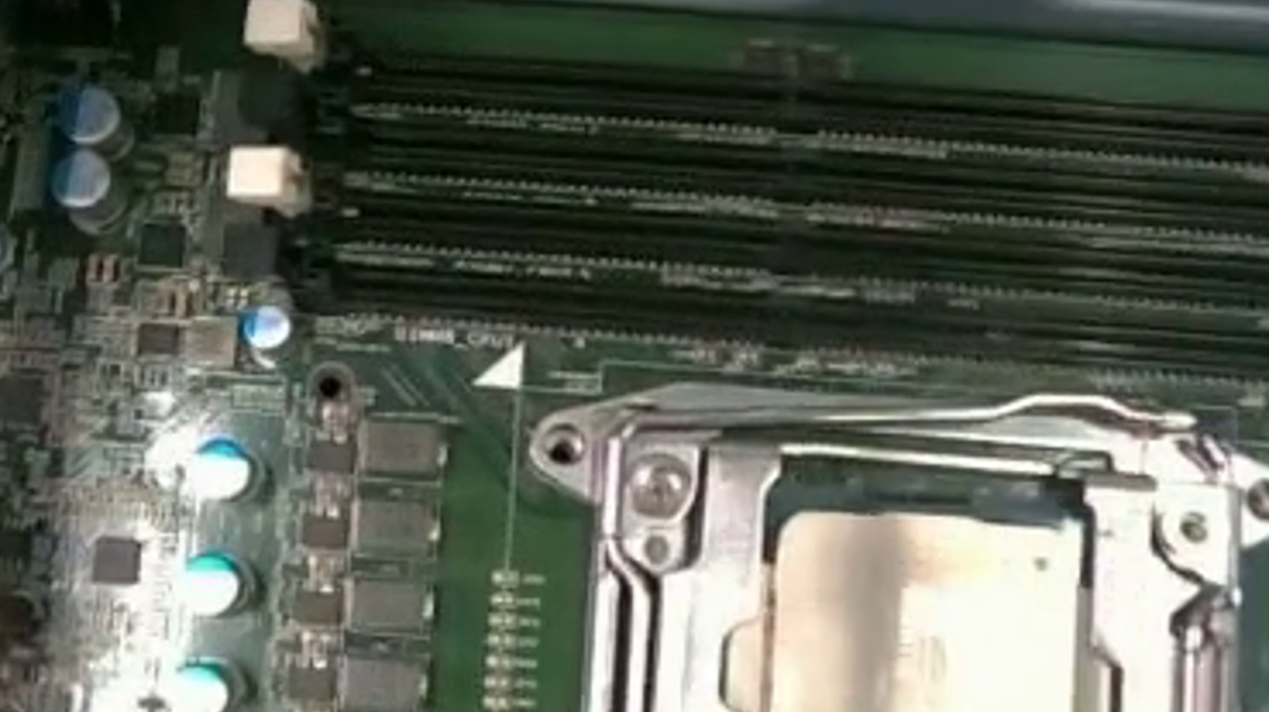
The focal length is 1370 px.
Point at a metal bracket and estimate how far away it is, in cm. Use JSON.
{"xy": [631, 686], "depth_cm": 17.9}
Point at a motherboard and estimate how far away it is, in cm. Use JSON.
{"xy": [67, 545], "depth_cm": 18.7}
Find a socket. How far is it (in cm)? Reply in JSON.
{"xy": [906, 686], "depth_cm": 17.5}
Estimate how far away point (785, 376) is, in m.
0.186
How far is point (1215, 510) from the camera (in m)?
0.178
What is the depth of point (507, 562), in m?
0.185
